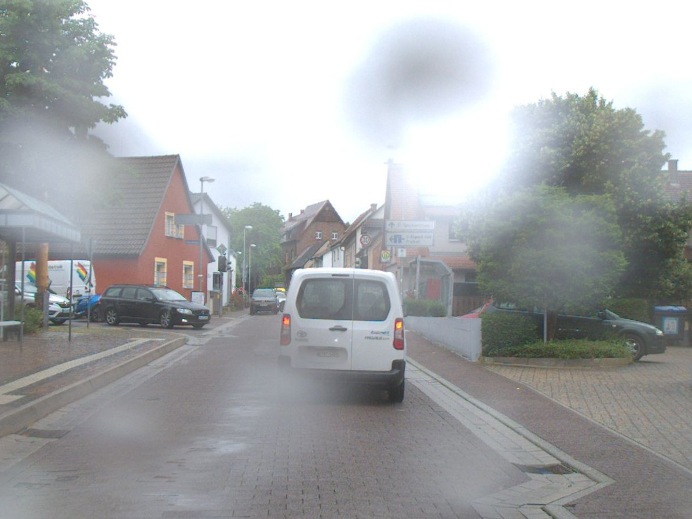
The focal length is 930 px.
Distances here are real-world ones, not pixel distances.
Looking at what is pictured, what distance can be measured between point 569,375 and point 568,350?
273cm

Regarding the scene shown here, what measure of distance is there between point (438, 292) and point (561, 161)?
6764 mm

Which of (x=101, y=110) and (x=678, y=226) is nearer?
(x=101, y=110)

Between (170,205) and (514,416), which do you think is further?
(170,205)

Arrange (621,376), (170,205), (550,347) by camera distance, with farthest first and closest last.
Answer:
(170,205), (550,347), (621,376)

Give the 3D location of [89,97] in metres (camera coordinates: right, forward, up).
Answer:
(-6.74, 24.55, 4.05)

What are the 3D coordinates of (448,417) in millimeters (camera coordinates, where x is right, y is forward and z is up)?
(1264, 11523, -1855)

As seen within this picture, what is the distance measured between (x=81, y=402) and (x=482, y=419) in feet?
17.7

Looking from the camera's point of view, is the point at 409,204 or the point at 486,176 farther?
the point at 409,204

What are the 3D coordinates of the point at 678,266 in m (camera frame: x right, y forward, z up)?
(12.36, 34.93, -0.25)

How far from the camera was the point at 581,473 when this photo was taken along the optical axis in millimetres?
8132

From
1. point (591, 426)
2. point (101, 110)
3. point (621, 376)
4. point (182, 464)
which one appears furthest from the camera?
point (101, 110)

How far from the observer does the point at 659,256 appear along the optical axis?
3585 cm

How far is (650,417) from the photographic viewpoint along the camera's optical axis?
11629 millimetres

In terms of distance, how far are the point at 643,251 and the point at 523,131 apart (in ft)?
21.6

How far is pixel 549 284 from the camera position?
63.9ft

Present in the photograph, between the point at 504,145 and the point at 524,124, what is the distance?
2.63 meters

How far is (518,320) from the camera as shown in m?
19.8

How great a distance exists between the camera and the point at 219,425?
1074 cm

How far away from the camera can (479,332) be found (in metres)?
20.1

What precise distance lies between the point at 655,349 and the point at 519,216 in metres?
4.65

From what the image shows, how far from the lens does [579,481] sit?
781cm

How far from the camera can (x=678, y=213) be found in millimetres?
34631
